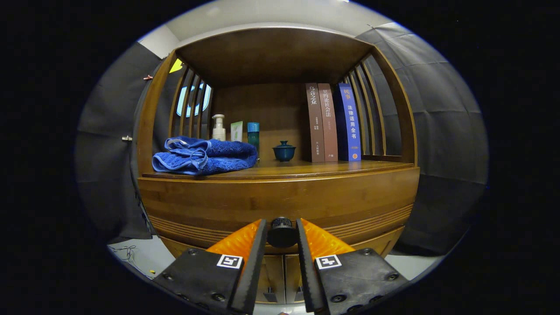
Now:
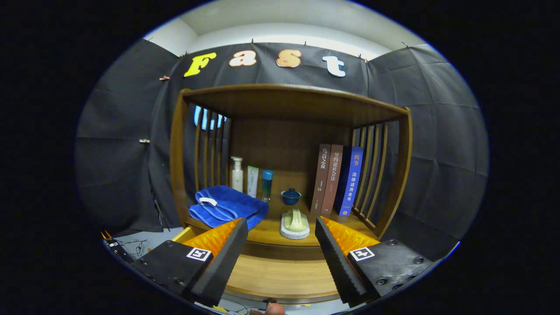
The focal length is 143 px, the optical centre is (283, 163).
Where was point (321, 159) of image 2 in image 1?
[310, 95]
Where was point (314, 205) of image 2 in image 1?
[315, 150]
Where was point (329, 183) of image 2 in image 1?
[325, 120]
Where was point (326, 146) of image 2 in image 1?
[312, 84]
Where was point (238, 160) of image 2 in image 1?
[219, 116]
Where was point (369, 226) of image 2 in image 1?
[392, 159]
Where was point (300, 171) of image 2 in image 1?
[291, 128]
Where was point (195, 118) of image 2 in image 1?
[178, 109]
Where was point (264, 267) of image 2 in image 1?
hidden
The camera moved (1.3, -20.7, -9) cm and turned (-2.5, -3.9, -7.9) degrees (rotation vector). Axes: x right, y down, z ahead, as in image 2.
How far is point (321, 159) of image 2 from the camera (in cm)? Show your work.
Match in image 1: (310, 95)
Lens distortion: too large to triangulate
Estimated depth ≈ 43.9 cm
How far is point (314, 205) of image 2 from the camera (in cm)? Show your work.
Match in image 1: (315, 150)
Lens distortion: too large to triangulate
Estimated depth ≈ 46.0 cm
